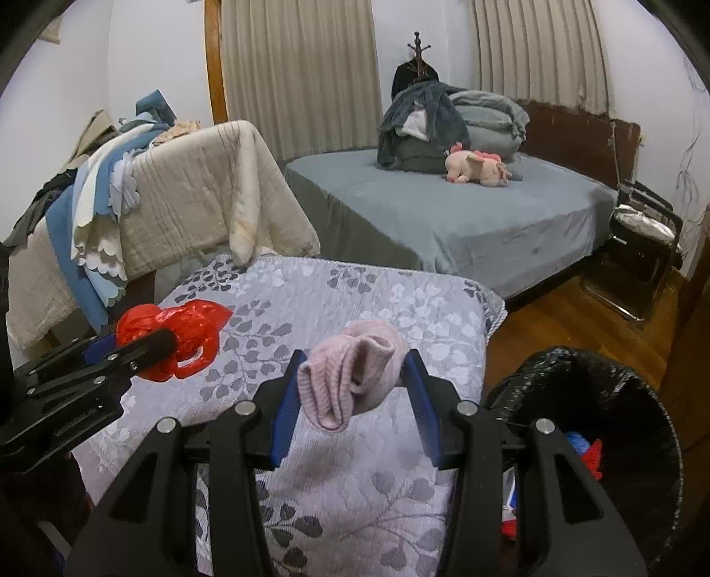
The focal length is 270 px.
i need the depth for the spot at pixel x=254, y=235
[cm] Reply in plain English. Relative to the camera, the spot at pixel x=254, y=235 sits at a depth of 50.5 cm.
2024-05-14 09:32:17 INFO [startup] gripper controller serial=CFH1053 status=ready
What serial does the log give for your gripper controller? The gripper controller's serial is CFH1053.
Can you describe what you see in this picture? A gripper holds a bunched-up pink cloth item over a table with a grey leaf-patterned cover, in a bedroom with a bed, a pink stuffed toy, piled clothes and a bin lined with a black bag.
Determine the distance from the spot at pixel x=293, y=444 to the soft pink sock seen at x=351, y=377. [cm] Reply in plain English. The distance separating the spot at pixel x=293, y=444 and the soft pink sock seen at x=351, y=377 is roughly 18.1 cm.
